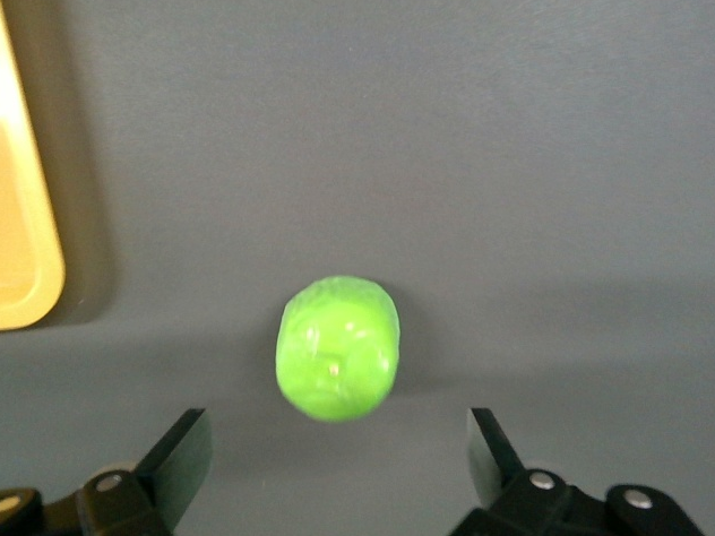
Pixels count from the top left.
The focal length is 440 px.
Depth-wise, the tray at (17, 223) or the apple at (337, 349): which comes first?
The nearer one is the apple.

